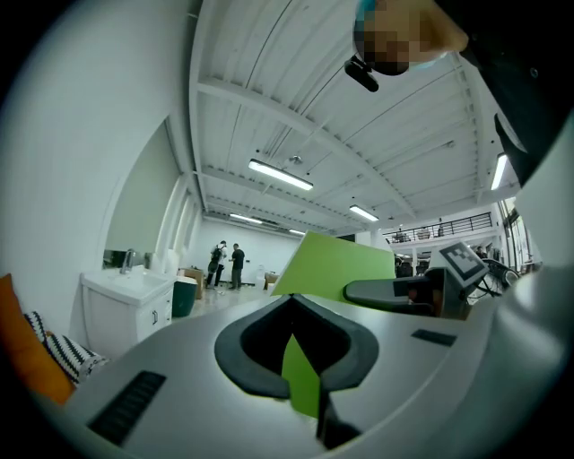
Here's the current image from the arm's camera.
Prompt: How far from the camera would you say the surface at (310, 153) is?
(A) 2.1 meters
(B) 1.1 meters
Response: A

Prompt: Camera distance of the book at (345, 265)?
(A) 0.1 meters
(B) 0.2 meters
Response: B

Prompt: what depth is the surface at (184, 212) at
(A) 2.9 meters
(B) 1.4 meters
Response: A

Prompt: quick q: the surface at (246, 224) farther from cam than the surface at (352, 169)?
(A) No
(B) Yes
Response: B

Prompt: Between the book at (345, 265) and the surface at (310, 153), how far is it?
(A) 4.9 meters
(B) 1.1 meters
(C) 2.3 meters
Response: C

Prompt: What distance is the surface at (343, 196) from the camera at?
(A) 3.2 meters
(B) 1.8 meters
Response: A

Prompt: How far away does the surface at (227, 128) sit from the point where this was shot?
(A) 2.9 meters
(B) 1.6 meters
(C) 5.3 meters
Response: B

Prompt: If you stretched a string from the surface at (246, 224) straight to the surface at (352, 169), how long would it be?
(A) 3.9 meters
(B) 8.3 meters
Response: A

